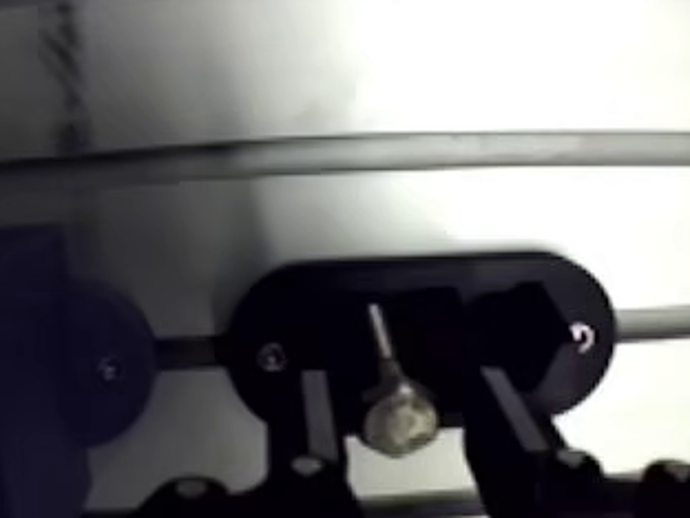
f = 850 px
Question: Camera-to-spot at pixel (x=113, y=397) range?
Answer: 21.2 centimetres

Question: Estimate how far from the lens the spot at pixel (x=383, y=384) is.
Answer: 18.2 centimetres

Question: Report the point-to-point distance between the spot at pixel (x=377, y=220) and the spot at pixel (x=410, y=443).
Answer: 6.6 centimetres

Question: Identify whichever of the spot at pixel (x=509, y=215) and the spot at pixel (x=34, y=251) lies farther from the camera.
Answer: The spot at pixel (x=509, y=215)

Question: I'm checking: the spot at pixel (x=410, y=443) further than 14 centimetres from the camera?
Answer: Yes

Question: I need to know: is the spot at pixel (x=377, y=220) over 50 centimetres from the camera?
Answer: No

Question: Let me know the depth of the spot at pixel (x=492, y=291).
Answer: 21.7 centimetres

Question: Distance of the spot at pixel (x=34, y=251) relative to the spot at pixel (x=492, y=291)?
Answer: 11.4 centimetres

